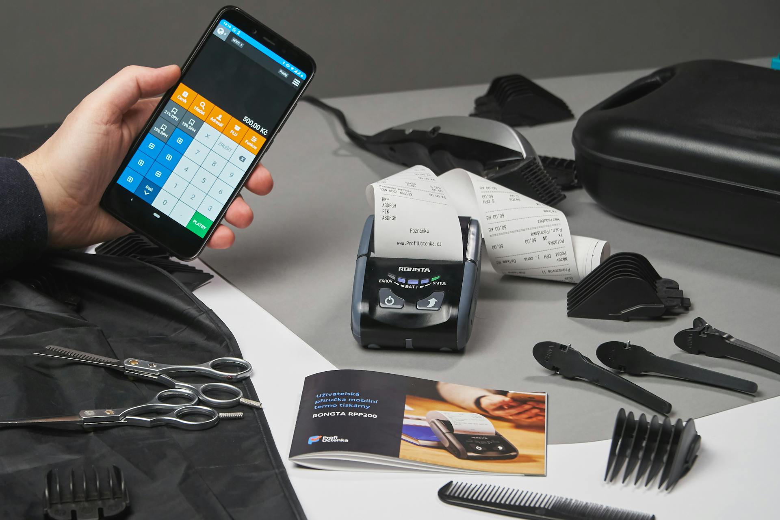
<question>How wide must the gripper open to fit around the mobile thermal printer at x=417, y=296?</question>
<answer>About 3.2 inches</answer>
<question>How wide must the gripper open to fit around the smartphone?</question>
<answer>About 3.0 inches</answer>
<question>How wide must the gripper open to fit around the printed receipt at x=497, y=213?</question>
<answer>About 2.1 inches</answer>
<question>Say which is more distant from the camera: the user manual booklet or the smartphone.</question>
<answer>The smartphone</answer>
<question>Tell me how far into the scene the barber scissors at x=167, y=369 sits, measured from the camera.</question>
<answer>About 27.5 inches</answer>
